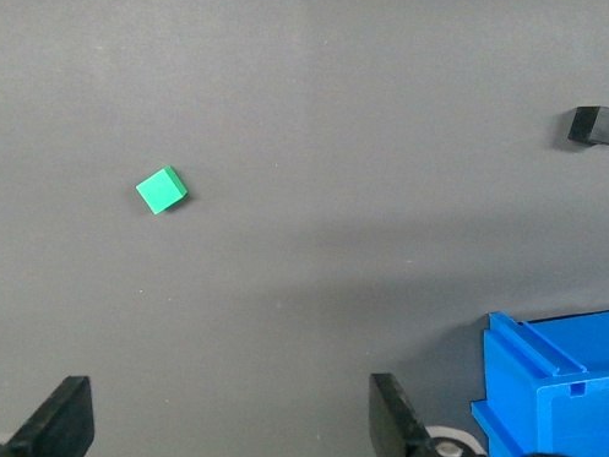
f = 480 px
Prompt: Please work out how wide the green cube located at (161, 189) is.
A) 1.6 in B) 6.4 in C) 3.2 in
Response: A) 1.6 in

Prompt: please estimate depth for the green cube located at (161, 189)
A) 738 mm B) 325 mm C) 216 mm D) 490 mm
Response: D) 490 mm

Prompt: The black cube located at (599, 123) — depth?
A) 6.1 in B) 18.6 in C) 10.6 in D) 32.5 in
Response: B) 18.6 in

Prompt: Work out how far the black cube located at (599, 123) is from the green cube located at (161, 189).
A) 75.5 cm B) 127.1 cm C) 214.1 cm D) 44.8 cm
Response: D) 44.8 cm

